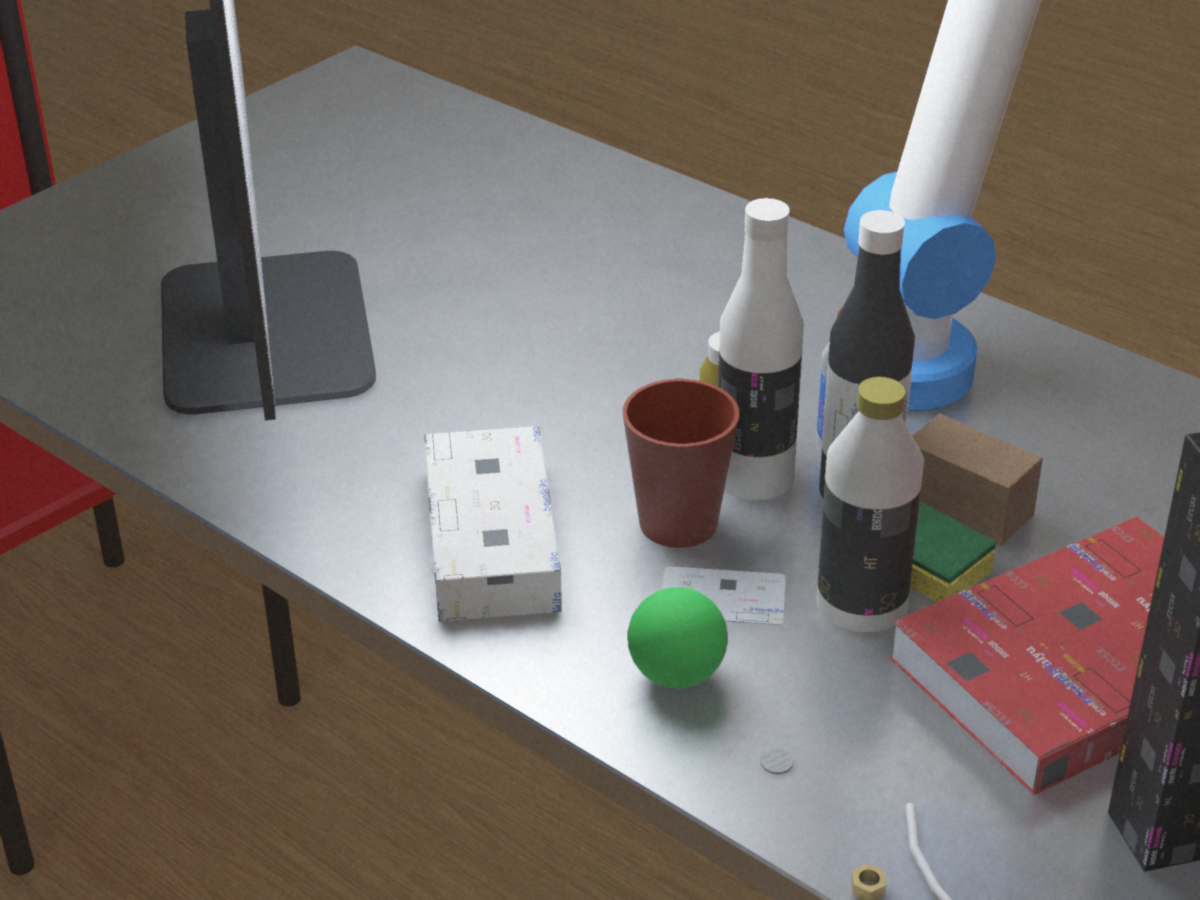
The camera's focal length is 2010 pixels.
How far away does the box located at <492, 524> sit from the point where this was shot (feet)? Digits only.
4.6
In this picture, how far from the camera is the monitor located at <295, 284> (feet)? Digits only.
5.7
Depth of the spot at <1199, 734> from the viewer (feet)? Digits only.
3.7
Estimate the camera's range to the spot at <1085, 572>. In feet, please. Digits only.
4.5
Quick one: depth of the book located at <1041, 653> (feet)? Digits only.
4.3
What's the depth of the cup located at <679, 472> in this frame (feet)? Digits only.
4.6
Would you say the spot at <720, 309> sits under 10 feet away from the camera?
Yes
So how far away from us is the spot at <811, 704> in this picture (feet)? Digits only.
4.3
